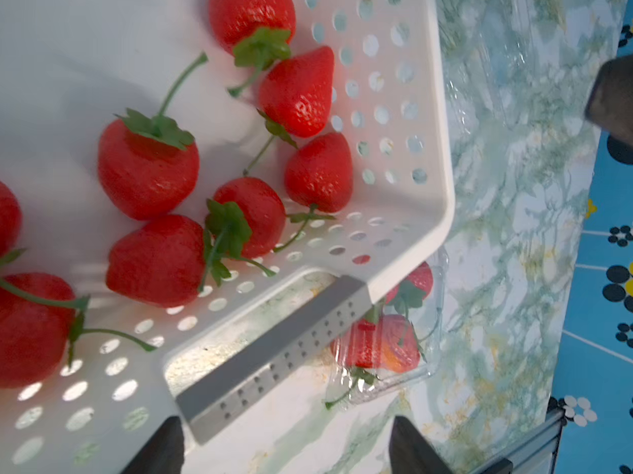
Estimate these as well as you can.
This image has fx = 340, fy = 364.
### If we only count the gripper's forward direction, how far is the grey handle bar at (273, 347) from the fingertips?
The grey handle bar at (273, 347): 1.2 in.

